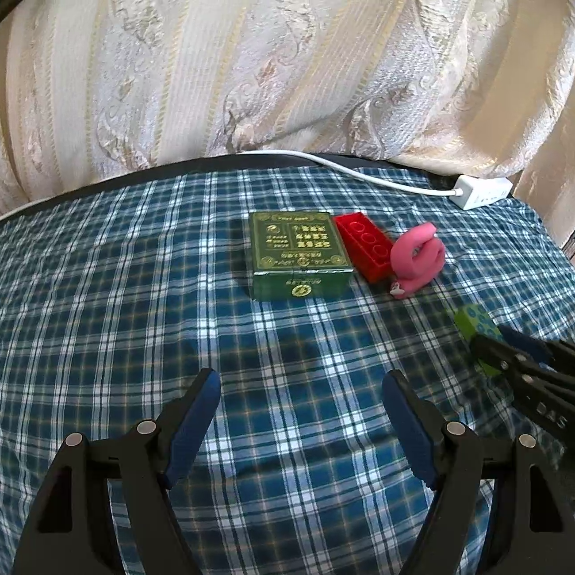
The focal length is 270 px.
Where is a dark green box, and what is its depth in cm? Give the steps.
Position in the image: (299, 258)
Opposite edges: (252, 256), (346, 253)
Size in pixels = sqrt((346 - 252)^2 + (256 - 253)^2) = 94 px
True size ≈ 6.4 cm
Distance from the camera = focal length * true size / size in pixels = 270 * 6.4 / 94 = 18.4 cm
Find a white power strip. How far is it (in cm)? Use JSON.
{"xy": [479, 192], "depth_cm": 30.5}
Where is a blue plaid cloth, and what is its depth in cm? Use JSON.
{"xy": [83, 314], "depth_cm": 16.2}
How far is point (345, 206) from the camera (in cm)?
27.3
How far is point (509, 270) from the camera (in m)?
0.251
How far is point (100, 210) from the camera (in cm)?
24.0
